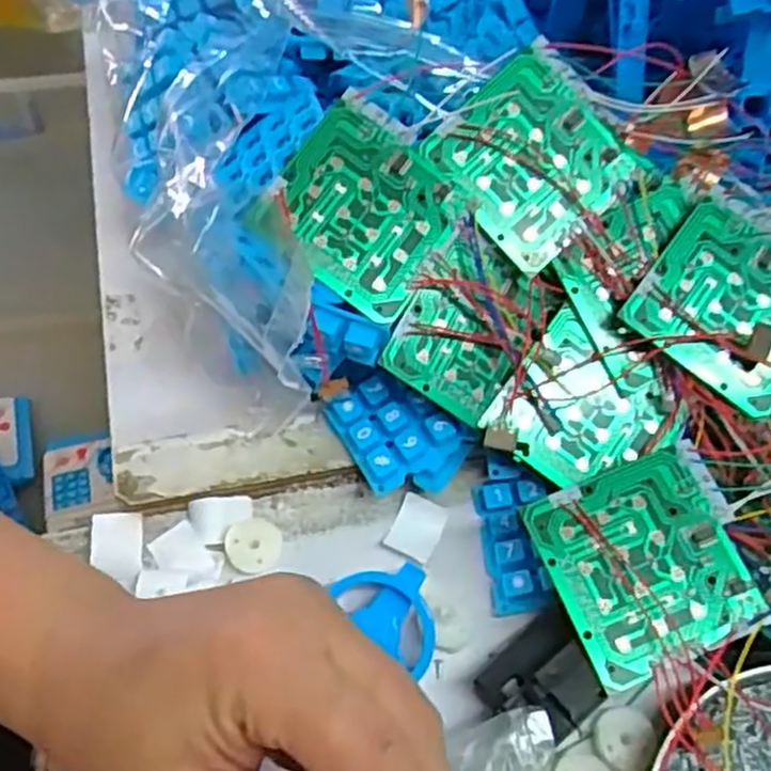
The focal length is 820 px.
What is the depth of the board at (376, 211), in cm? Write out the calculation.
Edges: (294, 155), (424, 259)
Actual size ≈ 6.8 cm
Apparent size = √((424 − 294)² + (259 − 155)²) = 166 px
Depth = focal length × actual size ÷ apparent size = 820 × 6.8 ÷ 166 = 33.6 cm
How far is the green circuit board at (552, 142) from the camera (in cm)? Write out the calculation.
Edges: (485, 82), (604, 213)
Actual size ≈ 7.4 cm
Apparent size = √((604 − 485)² + (213 − 82)²) = 177 px
Depth = focal length × actual size ÷ apparent size = 820 × 7.4 ÷ 177 = 34.3 cm
